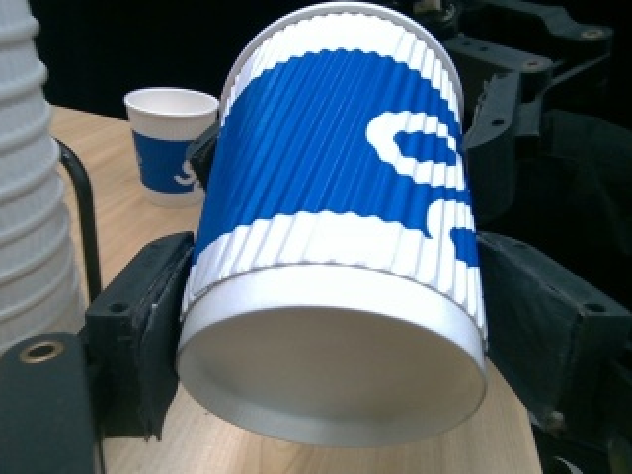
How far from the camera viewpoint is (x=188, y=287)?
7.2 cm

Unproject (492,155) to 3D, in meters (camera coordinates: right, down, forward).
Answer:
(0.041, -0.019, 0.103)

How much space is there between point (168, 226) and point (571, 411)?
338mm

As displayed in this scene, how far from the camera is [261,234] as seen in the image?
0.066 meters

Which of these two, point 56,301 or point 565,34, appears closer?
point 565,34

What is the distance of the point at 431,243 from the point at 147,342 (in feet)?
0.157

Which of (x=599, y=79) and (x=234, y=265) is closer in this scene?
(x=234, y=265)

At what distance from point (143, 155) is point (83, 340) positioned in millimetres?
334

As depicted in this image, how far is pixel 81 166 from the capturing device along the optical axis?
16.6cm

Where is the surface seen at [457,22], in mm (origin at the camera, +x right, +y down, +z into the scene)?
(52, -80, 163)

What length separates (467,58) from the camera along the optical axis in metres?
0.142

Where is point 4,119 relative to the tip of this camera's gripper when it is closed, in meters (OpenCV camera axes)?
(-0.094, -0.042, 0.006)

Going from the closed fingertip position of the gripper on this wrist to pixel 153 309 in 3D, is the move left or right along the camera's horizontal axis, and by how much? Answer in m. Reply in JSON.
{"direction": "left", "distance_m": 0.029}

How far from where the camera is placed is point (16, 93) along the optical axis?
12.1 centimetres

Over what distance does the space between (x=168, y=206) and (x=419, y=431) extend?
349 mm

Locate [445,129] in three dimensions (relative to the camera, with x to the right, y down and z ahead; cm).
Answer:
(2.6, -2.2, 8.9)

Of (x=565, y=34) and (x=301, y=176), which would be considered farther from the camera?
(x=565, y=34)

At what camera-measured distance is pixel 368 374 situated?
7.2cm

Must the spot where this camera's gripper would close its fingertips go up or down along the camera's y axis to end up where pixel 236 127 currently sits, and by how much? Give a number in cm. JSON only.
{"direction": "up", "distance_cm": 3.0}

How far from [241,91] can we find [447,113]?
0.044 metres

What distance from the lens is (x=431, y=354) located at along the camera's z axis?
0.215ft

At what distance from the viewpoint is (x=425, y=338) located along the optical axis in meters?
0.062

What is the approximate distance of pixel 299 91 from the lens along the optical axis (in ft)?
0.274

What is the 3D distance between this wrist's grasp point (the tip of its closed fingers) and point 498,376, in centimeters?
21.4

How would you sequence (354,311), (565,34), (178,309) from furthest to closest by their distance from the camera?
(565,34) > (178,309) > (354,311)

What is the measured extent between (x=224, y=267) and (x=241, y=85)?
0.050m

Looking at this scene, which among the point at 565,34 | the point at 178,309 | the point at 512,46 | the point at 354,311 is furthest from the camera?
the point at 512,46
